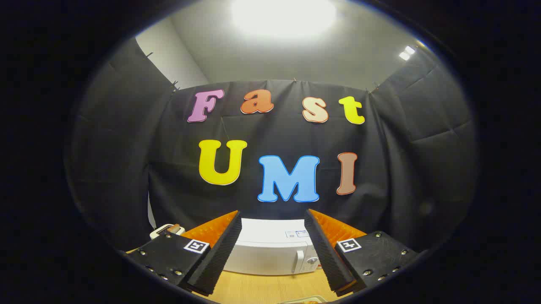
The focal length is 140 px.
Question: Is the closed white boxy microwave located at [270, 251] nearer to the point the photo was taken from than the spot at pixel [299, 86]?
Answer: Yes

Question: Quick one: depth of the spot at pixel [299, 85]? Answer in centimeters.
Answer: 90.9 cm

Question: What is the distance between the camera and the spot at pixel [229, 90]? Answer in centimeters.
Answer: 88.6 cm

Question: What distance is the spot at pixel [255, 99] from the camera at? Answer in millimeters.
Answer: 860 mm

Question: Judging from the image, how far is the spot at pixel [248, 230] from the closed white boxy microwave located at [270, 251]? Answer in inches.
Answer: 6.4 in

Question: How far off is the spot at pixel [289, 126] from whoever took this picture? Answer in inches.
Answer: 31.3 in

